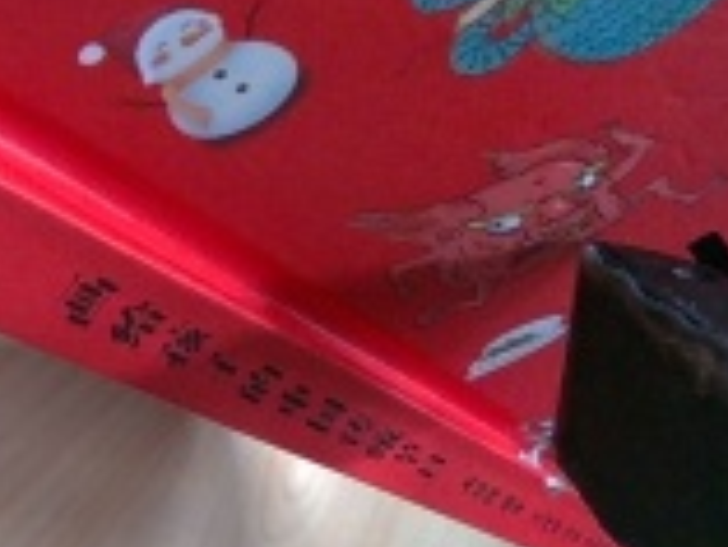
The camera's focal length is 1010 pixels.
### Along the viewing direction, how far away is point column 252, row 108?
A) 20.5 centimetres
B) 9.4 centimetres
B

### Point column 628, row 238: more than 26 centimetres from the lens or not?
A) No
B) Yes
A

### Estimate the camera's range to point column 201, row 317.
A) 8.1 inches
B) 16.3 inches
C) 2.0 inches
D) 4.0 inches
D

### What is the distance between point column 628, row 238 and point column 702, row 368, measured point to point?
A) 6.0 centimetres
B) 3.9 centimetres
B

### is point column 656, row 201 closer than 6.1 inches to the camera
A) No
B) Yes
B

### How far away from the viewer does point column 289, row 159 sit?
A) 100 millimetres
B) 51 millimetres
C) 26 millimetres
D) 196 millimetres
A

